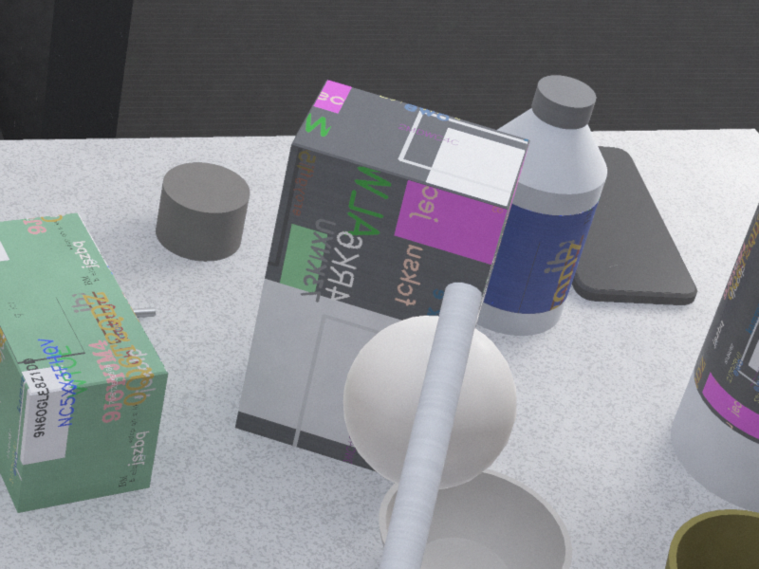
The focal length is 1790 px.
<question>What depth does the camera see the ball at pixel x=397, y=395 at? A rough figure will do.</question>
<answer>around 56 centimetres</answer>
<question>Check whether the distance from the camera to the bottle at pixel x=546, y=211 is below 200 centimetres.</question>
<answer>yes</answer>
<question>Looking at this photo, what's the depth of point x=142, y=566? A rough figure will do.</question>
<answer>around 77 centimetres</answer>
